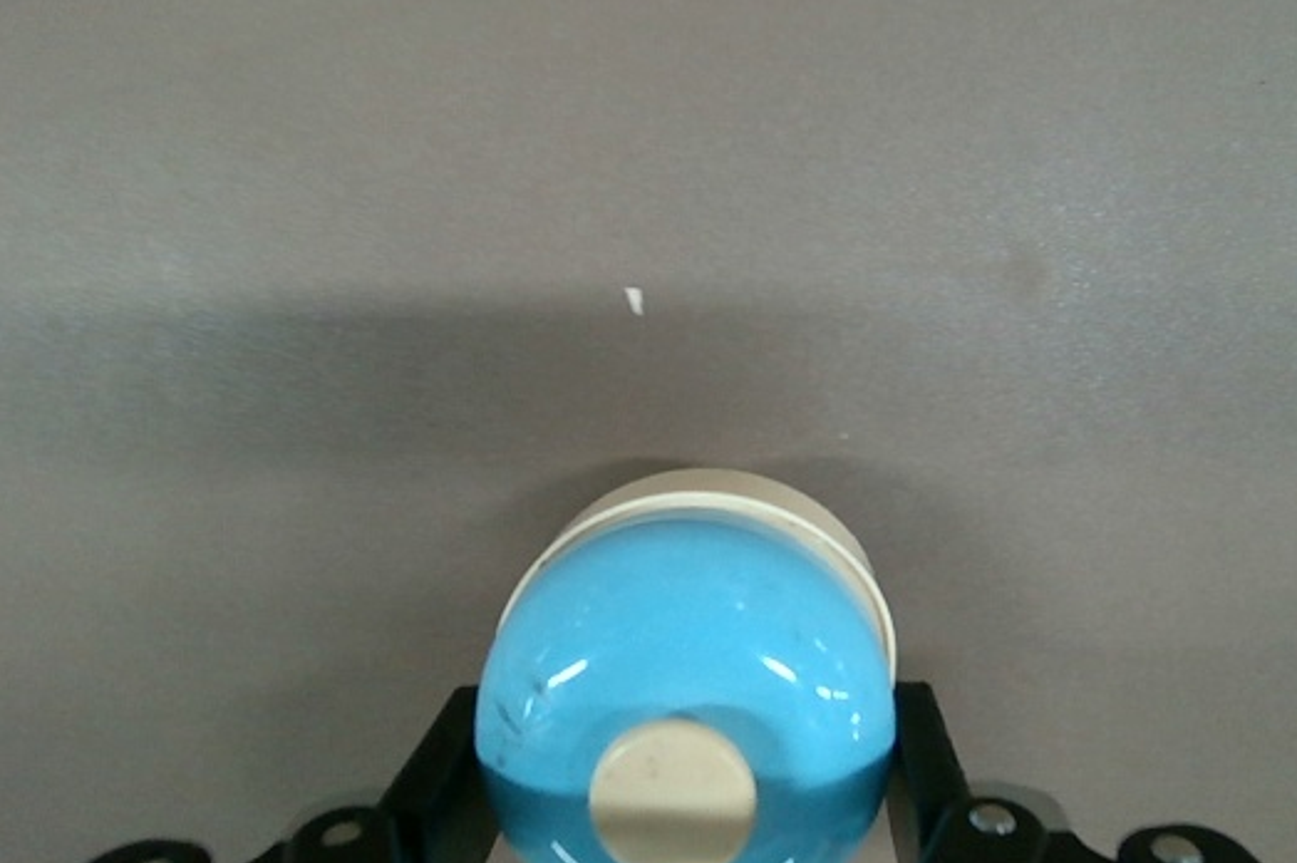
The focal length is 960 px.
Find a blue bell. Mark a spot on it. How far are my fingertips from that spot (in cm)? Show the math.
Where the fingertips would meet: at (691, 725), depth ≈ 16.4 cm
Blue bell: at (693, 732), depth ≈ 11.0 cm
Ahead = object depth - fingertip depth = 11.0 - 16.4 = -5.4 cm
Right of the fingertips ≈ 0.4 cm
Down from the fingertips ≈ -1.9 cm
Straight-line distance = √(ahead² + right² + down²) = √((-5.4)² + 0.4² + (-1.9)²) = 5.7 cm
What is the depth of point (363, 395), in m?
0.18
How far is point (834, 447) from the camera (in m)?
0.18
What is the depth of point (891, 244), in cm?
17.5
